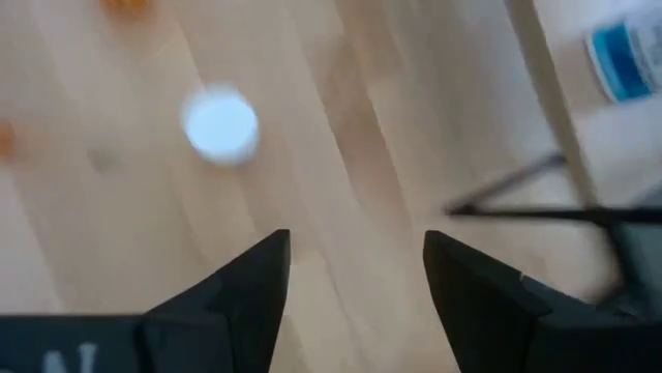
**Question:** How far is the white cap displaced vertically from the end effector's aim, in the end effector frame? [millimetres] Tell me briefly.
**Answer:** 22 mm up relative to the gripper axis.

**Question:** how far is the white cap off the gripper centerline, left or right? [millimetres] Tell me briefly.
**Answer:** For the white cap: 80 mm to the left.

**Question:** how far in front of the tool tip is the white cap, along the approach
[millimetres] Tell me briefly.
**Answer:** 118 mm ahead.

